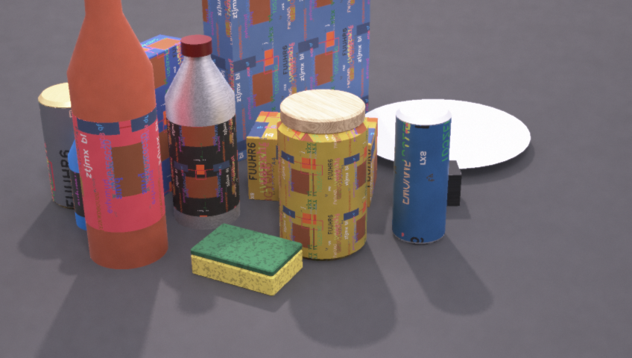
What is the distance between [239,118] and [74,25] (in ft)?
2.077

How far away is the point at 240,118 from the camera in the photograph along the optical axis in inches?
43.52

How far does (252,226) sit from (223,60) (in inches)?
8.29

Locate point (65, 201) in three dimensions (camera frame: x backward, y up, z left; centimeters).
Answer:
(-101.4, -2.3, 26.3)

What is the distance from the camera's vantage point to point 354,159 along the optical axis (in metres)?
0.881

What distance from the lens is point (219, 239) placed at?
2.971ft

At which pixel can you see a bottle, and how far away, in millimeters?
(202,140), 937 millimeters

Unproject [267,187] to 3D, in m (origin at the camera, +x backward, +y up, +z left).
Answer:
(-1.029, -0.009, 0.052)

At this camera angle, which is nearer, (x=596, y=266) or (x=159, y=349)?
(x=159, y=349)

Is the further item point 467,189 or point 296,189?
point 467,189

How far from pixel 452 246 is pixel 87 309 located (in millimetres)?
352

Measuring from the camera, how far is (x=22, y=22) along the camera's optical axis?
1.640 metres

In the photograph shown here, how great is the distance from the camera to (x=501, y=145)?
1.141 meters

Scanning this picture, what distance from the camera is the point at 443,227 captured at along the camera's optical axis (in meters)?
0.949

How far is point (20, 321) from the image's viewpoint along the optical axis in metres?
0.835

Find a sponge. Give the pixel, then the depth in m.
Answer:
(247, 259), 0.873 m

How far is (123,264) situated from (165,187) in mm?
156

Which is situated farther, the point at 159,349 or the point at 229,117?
the point at 229,117

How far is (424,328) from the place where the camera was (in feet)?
2.693
